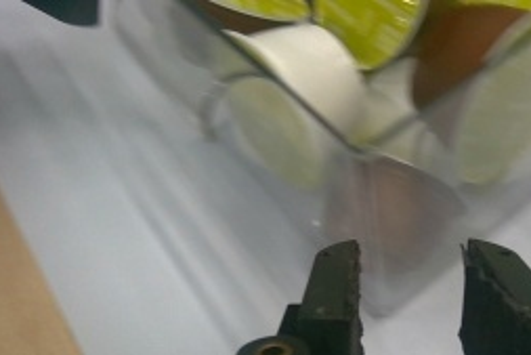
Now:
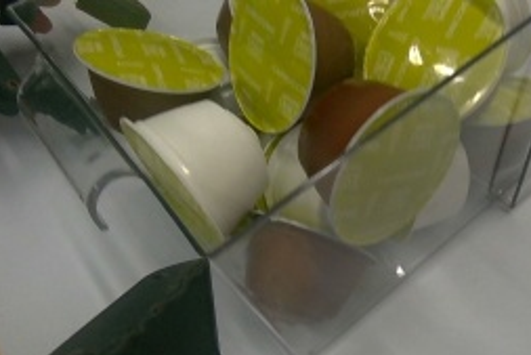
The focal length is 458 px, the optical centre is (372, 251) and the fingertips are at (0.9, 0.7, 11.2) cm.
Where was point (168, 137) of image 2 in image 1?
[277, 52]
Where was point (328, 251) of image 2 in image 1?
[428, 191]
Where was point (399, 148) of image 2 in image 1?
out of view
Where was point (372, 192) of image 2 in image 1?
[498, 118]
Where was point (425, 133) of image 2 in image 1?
out of view
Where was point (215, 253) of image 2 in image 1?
[363, 149]
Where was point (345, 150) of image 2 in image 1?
[487, 64]
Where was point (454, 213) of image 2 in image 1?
out of view
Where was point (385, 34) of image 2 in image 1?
out of view
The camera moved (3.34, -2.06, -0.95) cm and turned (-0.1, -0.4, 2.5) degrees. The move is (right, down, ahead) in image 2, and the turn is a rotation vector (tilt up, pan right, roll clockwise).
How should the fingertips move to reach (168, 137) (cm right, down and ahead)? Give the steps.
Match in image 1: (277, 52)
Lens distortion: small
With the camera's turn undone = (277, 52) rotated by (0.1, 0.4, -2.5) degrees = (272, 56)
Disparity in x = 272 - 168 = 104 px
Pixels from centre = 272 - 372 = -100 px
Depth = (focal length · move right - pixels from centre · move ahead) / disparity = (458 · 3.34 - (-100) · (-0.95)) / 104 = (1529.72 - 95) / 104 = 1434.72 / 104 = 13.8 cm
Right of the camera = (x - centre x) · depth / focal length = (168 - 372) · 13.8 / 458 = -6.1 cm
Down from the camera = (y - centre y) · depth / focal length = (137 - 251) · 13.8 / 458 = -3.4 cm
From the fingertips = (right, down, depth) - fingertips = (-6.1, -3.4, 13.8) - (0.9, 0.7, 11.2) = (-7.0, -4.1, 2.6) cm
Between the fingers? no
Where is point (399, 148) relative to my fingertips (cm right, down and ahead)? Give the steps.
Match in image 1: out of view, so can't triangulate
Depth by eye ≈ 12.7 cm
Right of the camera = (x - centre x) · depth / focal length = (399 - 372) · 12.7 / 458 = 0.7 cm
Down from the camera = (y - centre y) · depth / focal length = (148 - 251) · 12.7 / 458 = -2.9 cm
From the fingertips = (right, down, depth) - fingertips = (0.7, -2.9, 12.7) - (0.9, 0.7, 11.2) = (-0.2, -3.6, 1.5) cm
Between the fingers? no
